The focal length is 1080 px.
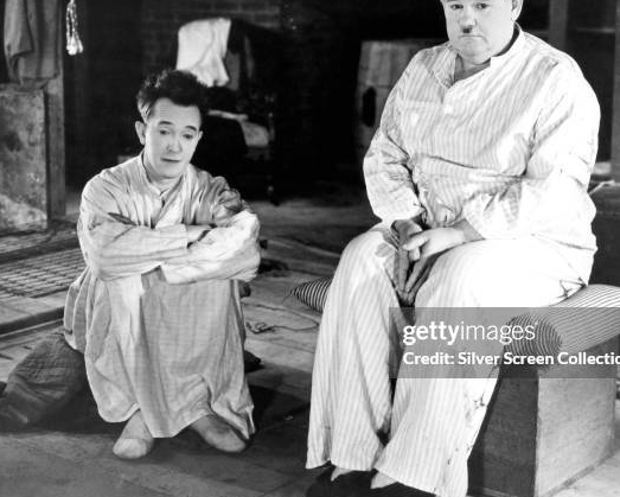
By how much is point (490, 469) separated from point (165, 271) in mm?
1188

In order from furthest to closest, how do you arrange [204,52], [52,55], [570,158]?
[204,52] > [52,55] > [570,158]

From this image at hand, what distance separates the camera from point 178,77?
142 inches

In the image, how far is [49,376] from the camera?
3.79 m

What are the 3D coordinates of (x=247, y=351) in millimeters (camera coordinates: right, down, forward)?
(-261, 428, 4505)

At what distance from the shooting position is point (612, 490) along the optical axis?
3290 millimetres

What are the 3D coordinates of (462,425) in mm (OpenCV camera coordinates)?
(426, 492, 3012)

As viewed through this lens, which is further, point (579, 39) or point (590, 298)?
point (579, 39)

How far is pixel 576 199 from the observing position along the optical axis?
3267mm

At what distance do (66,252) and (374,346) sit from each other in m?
3.91

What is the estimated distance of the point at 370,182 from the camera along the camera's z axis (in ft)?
11.7

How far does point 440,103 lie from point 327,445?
112 cm

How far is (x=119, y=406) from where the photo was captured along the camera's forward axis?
3613 millimetres

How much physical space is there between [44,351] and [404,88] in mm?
1561

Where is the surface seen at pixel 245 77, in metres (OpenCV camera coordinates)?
(-0.53, -1.40, 8.90)

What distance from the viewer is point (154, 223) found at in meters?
3.64

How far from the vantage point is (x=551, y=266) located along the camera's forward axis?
3.26 meters

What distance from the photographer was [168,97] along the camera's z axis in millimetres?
3577

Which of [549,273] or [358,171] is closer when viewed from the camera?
[549,273]

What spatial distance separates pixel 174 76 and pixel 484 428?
4.98ft

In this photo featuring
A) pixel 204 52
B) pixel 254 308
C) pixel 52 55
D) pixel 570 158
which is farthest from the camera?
pixel 204 52

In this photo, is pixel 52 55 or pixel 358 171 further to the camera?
pixel 358 171

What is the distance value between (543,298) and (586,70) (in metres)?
5.35
